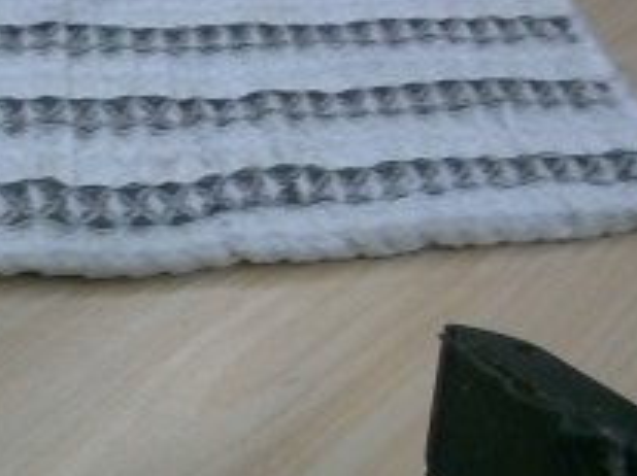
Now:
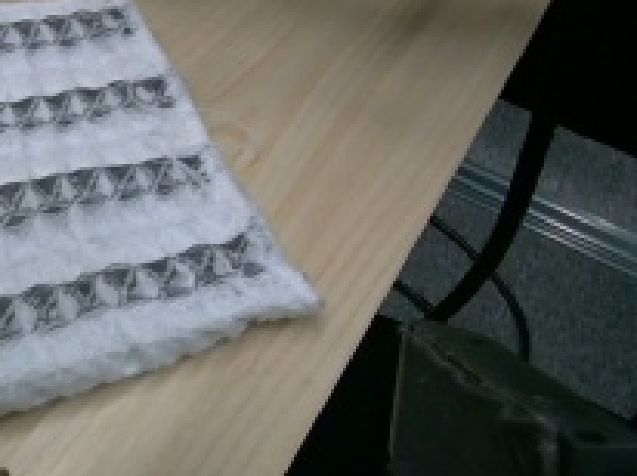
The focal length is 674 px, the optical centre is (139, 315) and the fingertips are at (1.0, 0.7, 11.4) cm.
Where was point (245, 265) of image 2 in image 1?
out of view
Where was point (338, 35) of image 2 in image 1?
out of view
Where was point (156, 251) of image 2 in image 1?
[579, 149]
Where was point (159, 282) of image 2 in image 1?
[582, 173]
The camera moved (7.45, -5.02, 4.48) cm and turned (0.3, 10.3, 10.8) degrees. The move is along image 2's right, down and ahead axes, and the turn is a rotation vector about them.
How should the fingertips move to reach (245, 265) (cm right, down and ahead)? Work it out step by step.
Same point in image 1: out of view, so can't triangulate
Depth by eye ≈ 16.4 cm
Right of the camera = (x - centre x) · depth / focal length = (245 - 139) · 16.4 / 674 = 2.6 cm
Down from the camera = (y - centre y) · depth / focal length = (265 - 315) · 16.4 / 674 = -1.2 cm
Offset = (right, down, depth) - fingertips = (2.6, -1.2, 16.4) - (1.0, 0.7, 11.4) = (1.6, -1.9, 5.0) cm
Would closing now pinch that exact spot? no
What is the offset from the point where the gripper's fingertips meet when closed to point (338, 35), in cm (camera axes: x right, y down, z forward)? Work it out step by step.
Same point in image 1: out of view, so can't triangulate
Depth by eye ≈ 23.9 cm
Right of the camera = (x - centre x) · depth / focal length = (338 - 139) · 23.9 / 674 = 7.1 cm
Down from the camera = (y - centre y) · depth / focal length = (35 - 315) · 23.9 / 674 = -9.9 cm
Offset = (right, down, depth) - fingertips = (7.1, -9.9, 23.9) - (1.0, 0.7, 11.4) = (6.1, -10.6, 12.5) cm
Would closing now pinch that exact spot? no
